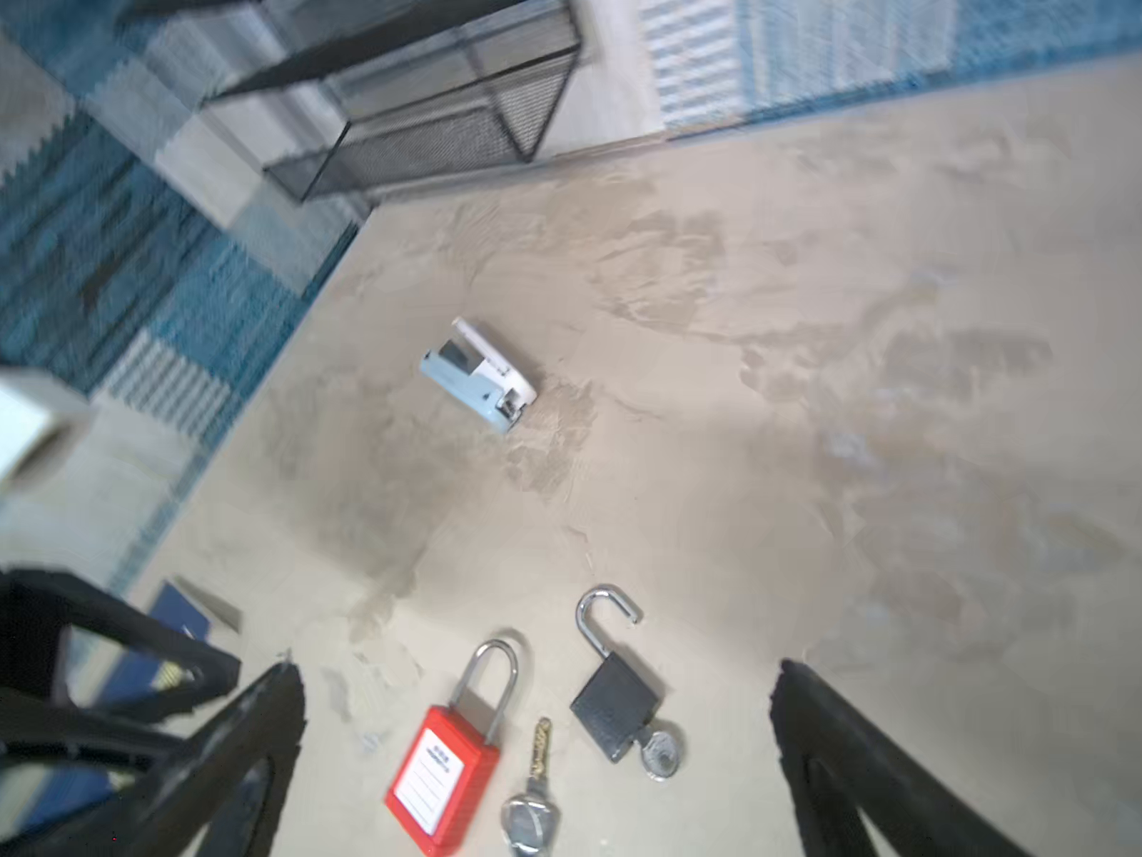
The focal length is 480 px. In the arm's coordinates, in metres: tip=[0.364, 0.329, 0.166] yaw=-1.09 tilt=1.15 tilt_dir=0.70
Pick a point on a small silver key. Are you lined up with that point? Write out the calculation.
Small silver key: at (529, 813)
Spot straight below the gripper: (695, 752)
Gap right in the picture ~ -0.079 m
Gap up in the picture ~ -0.019 m
Picture right, in the arm's axes = (cos(yaw), sin(yaw)) = (cos(-1.09), sin(-1.09)) = (0.462, -0.887)
Picture up, in the arm's axes = (-sin(yaw), cos(yaw)) = (0.887, 0.462)
Move = gap right * picture right + gap up * picture up = -0.079 * (0.462, -0.887) + (-0.019) * (0.887, 0.462) = (-0.053, 0.061) m
Target = tip + move = (0.364, 0.329) + (-0.053, 0.061) = (0.311, 0.390) m
Length of the move = sqrt((-0.053)**2 + 0.061**2) = 0.081 m
Lined up (within 0.02 m)? 0.081 >= 0.02, so no
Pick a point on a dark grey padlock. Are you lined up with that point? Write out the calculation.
Dark grey padlock: at (614, 706)
Spot straight below the gripper: (695, 752)
Gap right in the picture ~ -0.030 m
Gap up in the picture ~ 0.017 m
Picture right, in the arm's axes = (cos(yaw), sin(yaw)) = (cos(-1.09), sin(-1.09)) = (0.462, -0.887)
Picture up, in the arm's axes = (-sin(yaw), cos(yaw)) = (0.887, 0.462)
Move = gap right * picture right + gap up * picture up = -0.030 * (0.462, -0.887) + 0.017 * (0.887, 0.462) = (0.001, 0.034) m
Target = tip + move = (0.364, 0.329) + (0.001, 0.034) = (0.365, 0.363) m
Length of the move = sqrt(0.001**2 + 0.034**2) = 0.034 m
Lined up (within 0.02 m)? 0.034 >= 0.02, so no
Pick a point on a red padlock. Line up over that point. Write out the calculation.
Red padlock: at (434, 795)
Spot straight below the gripper: (695, 752)
Gap right in the picture ~ -0.118 m
Gap up in the picture ~ -0.012 m
Picture right, in the arm's axes = (cos(yaw), sin(yaw)) = (cos(-1.09), sin(-1.09)) = (0.462, -0.887)
Picture up, in the arm's axes = (-sin(yaw), cos(yaw)) = (0.887, 0.462)
Move = gap right * picture right + gap up * picture up = -0.118 * (0.462, -0.887) + (-0.012) * (0.887, 0.462) = (-0.065, 0.099) m
Target = tip + move = (0.364, 0.329) + (-0.065, 0.099) = (0.299, 0.428) m
Length of the move = sqrt((-0.065)**2 + 0.099**2) = 0.118 m
Already lined up (within 0.02 m)? 0.118 >= 0.02, so no
